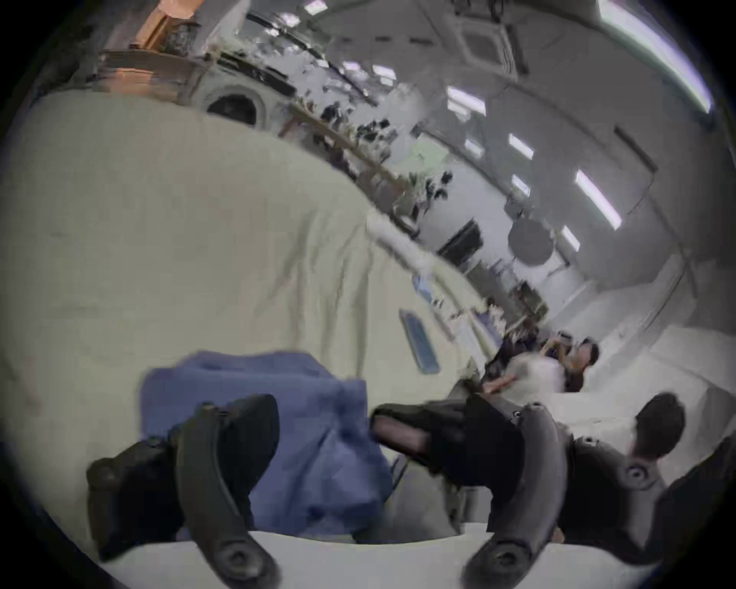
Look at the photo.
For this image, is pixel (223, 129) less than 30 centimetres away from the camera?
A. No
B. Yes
A
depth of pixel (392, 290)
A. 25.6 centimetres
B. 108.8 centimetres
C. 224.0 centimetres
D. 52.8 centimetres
D
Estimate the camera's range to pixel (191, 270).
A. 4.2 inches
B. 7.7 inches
B
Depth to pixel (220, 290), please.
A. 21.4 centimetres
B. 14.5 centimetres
A
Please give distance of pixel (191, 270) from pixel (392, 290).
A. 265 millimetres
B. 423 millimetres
B
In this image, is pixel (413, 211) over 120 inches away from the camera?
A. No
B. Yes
B
